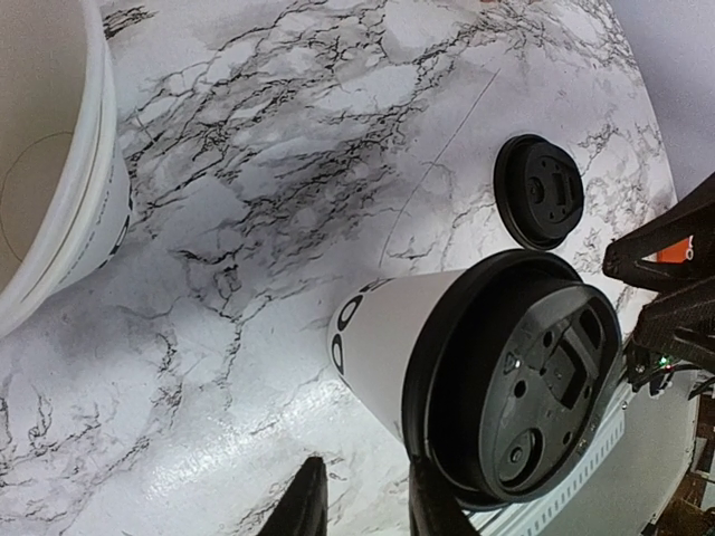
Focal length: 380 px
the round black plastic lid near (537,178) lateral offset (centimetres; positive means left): -12.0
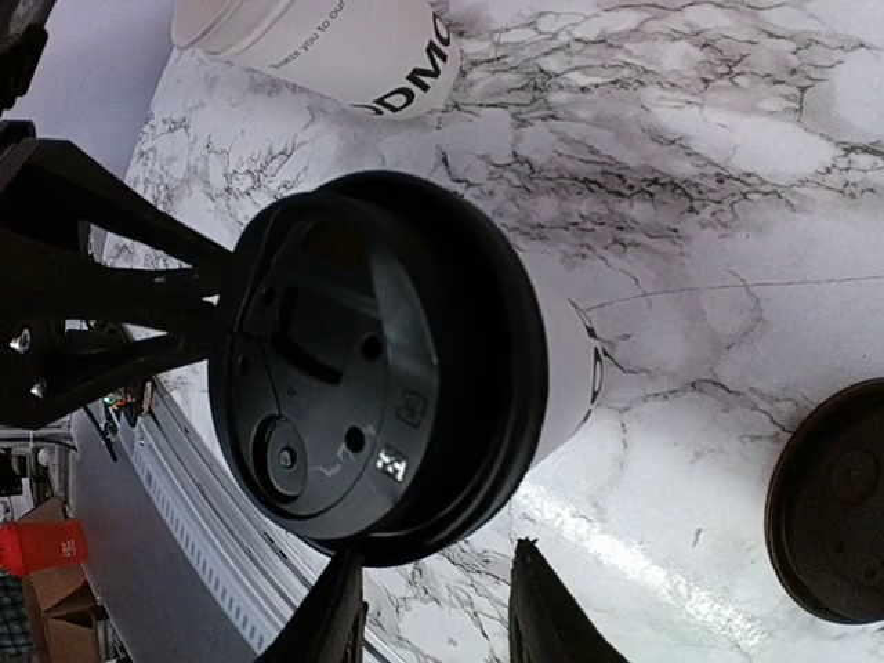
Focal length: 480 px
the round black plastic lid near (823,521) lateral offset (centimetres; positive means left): -12.5
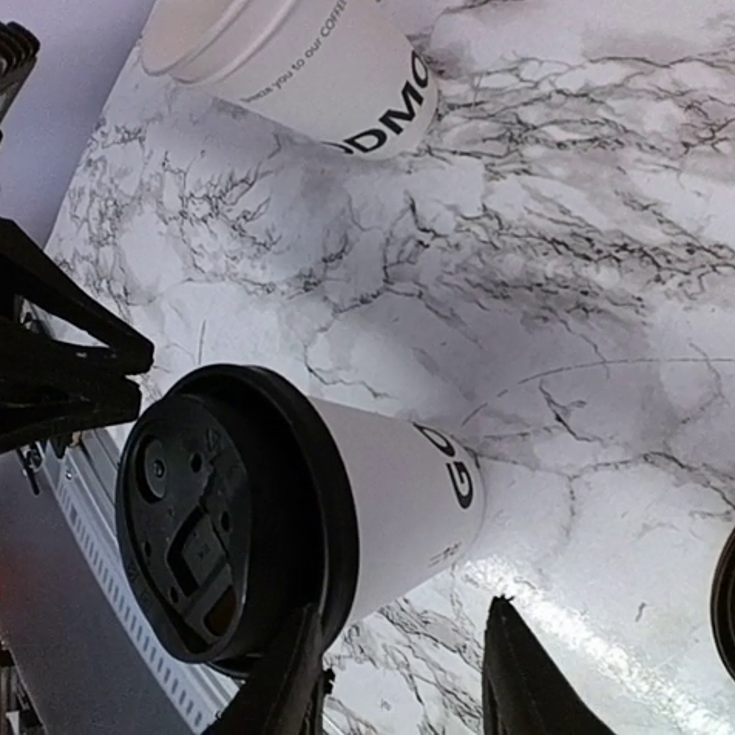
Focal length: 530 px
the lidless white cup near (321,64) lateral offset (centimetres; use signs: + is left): 2.9
